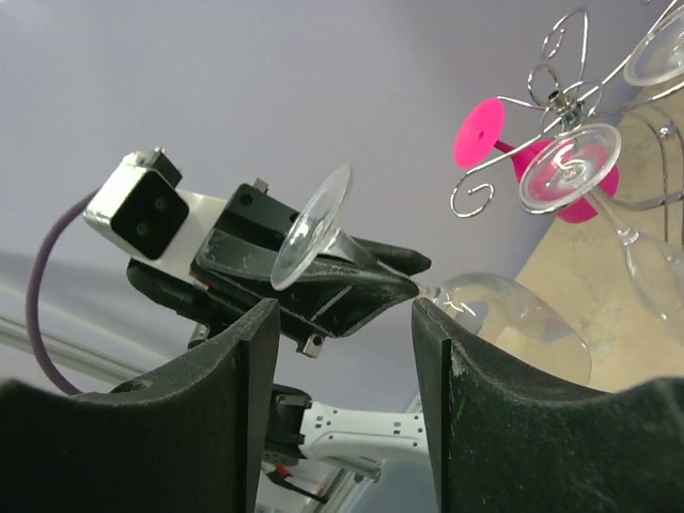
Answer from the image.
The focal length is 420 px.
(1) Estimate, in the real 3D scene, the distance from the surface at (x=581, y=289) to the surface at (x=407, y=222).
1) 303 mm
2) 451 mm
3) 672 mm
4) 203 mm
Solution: 1
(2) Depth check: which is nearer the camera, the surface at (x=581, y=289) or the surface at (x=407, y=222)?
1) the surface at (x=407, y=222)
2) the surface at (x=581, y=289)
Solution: 2
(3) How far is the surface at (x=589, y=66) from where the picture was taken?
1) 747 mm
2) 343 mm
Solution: 1
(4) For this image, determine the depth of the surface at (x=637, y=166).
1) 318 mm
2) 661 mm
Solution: 2
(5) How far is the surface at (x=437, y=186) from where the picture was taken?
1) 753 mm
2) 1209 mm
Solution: 1
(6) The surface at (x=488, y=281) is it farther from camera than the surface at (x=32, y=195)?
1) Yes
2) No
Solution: 2
